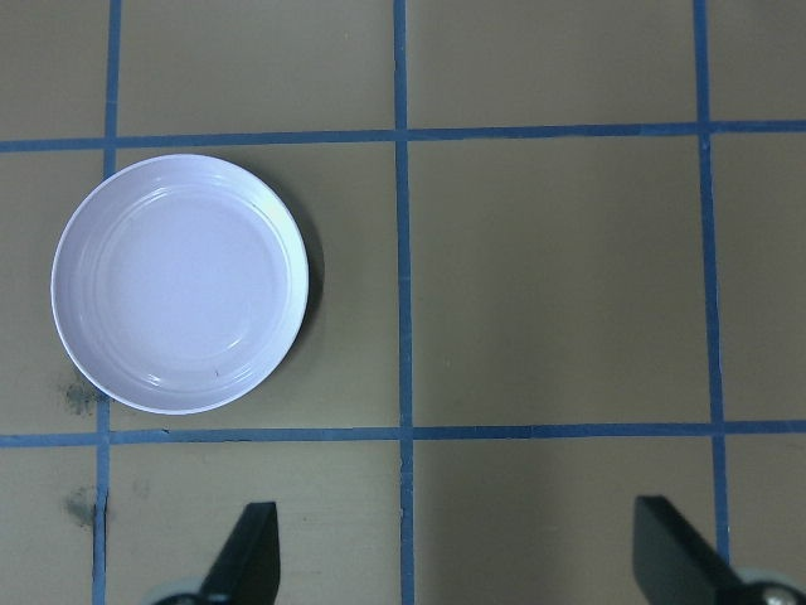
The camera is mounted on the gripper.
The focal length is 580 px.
Q: Before the grasp: does the plate fit within a 8 cm grip aperture?
a) Yes
b) No
A: b
